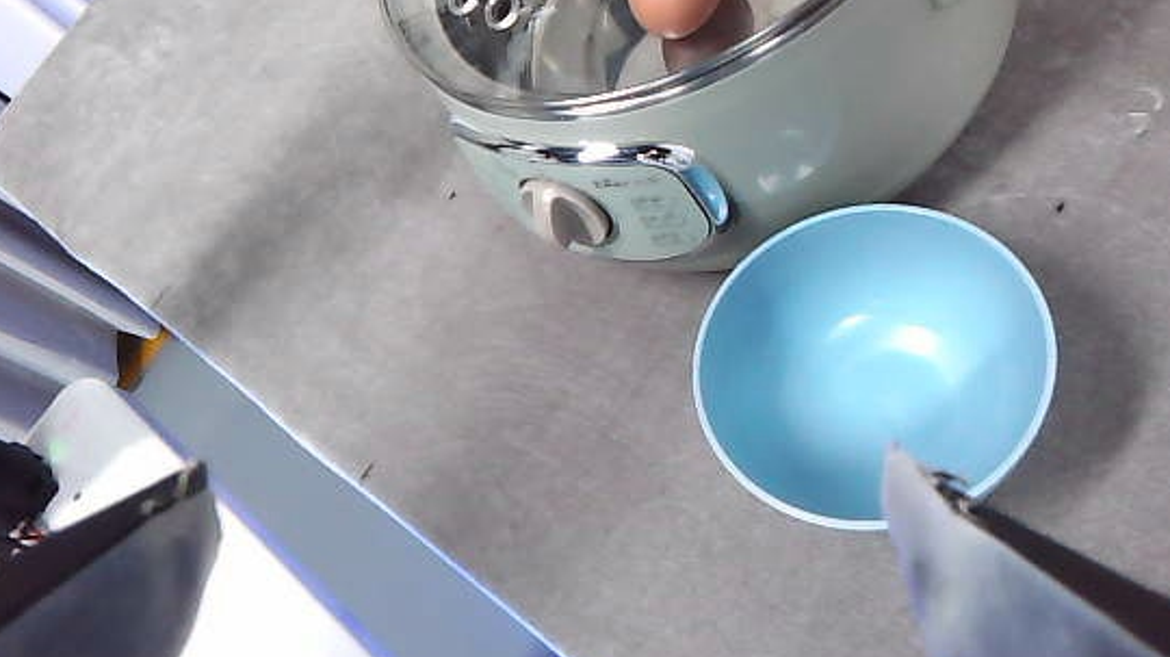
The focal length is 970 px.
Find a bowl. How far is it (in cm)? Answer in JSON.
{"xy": [878, 326], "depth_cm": 38.5}
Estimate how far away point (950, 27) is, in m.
0.342
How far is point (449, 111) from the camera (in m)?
0.390
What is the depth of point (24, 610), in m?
0.089
